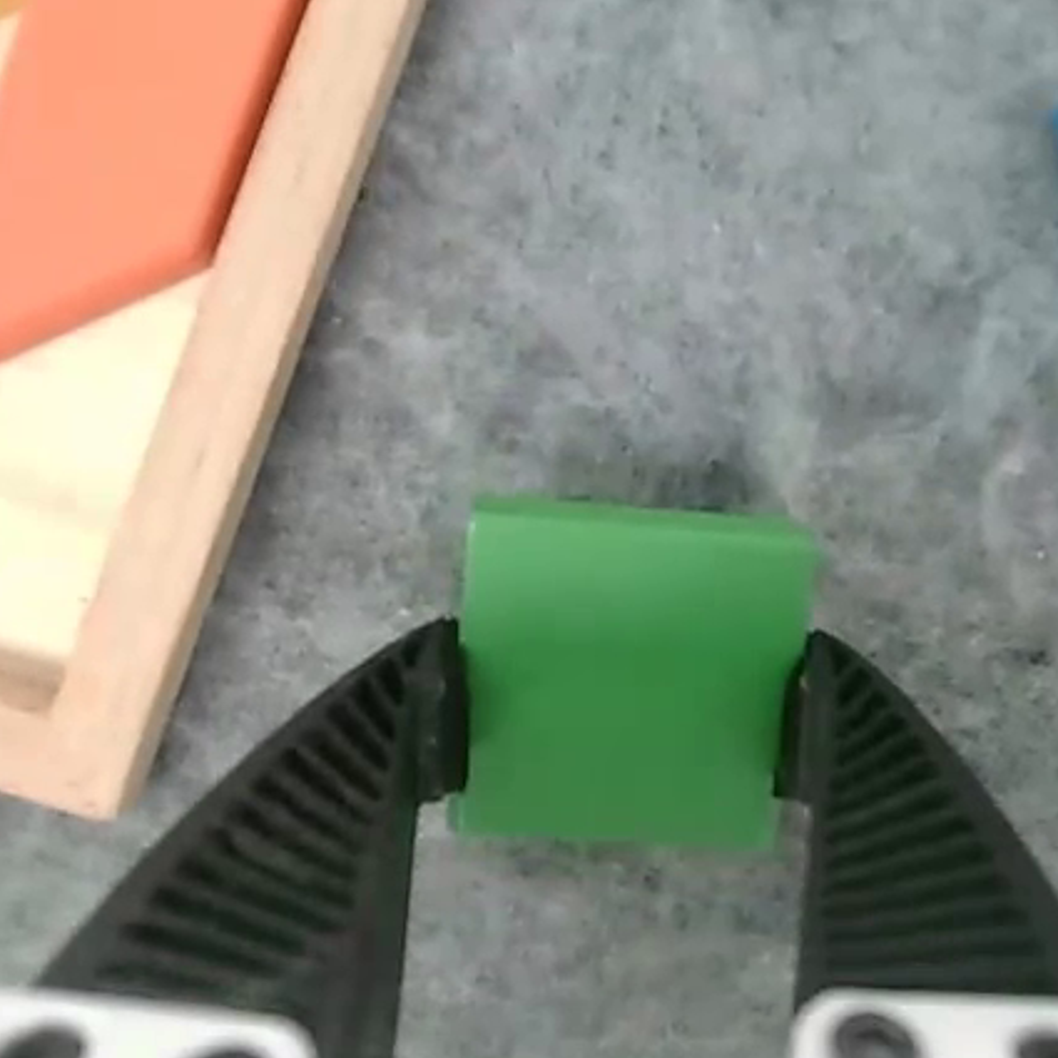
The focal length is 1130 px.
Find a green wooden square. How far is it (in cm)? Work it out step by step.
Position in the image: (633, 688)
Edge pixels: (619, 839), (644, 512)
Size in pixels = sqrt((644 - 619)^2 + (839 - 512)^2) = 328 px
True size ≈ 3.7 cm
Depth = focal length * true size / size in pixels = 1130 * 3.7 / 328 = 12.7 cm
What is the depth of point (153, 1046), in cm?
7.1
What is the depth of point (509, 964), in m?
0.14
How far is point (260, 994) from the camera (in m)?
0.08
